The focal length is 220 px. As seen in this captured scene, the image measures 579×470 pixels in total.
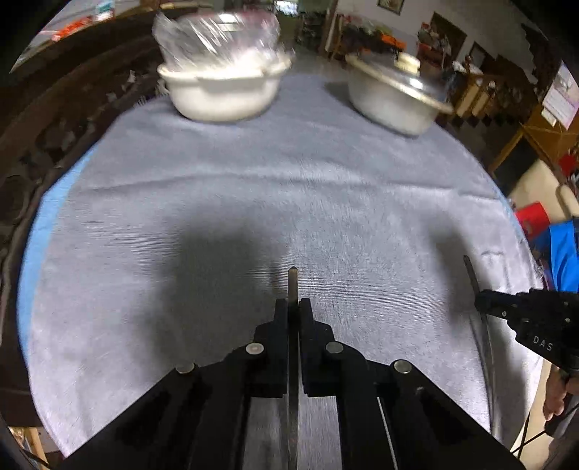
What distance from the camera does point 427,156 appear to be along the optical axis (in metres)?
0.320

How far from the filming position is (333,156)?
0.845 ft

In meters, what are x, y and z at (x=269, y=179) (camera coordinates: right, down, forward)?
(-0.020, -0.071, 0.219)

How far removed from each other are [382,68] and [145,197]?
0.390m

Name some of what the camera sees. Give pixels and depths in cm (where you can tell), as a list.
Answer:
- white plastic basin [220,90]: 20.6 cm
- lidded aluminium pot [394,96]: 26.9 cm
- clear crumpled plastic bag [216,36]
- thin flat metal utensil [293,285]: 13.3 cm

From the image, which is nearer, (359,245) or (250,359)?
(250,359)

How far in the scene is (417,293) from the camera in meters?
0.184

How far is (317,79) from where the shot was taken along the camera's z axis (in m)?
0.417

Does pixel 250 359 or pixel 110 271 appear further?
pixel 110 271

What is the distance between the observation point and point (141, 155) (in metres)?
0.213

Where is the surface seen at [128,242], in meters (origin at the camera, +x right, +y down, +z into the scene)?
(-0.144, -0.005, 0.161)

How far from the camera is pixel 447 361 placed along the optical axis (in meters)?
0.154

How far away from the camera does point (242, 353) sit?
75mm

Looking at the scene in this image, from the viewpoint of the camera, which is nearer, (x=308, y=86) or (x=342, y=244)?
(x=342, y=244)

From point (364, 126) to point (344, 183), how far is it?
17.2 cm

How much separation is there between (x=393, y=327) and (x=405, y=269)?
0.199ft

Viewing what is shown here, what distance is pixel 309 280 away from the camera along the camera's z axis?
0.174 meters

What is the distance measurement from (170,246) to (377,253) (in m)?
0.185
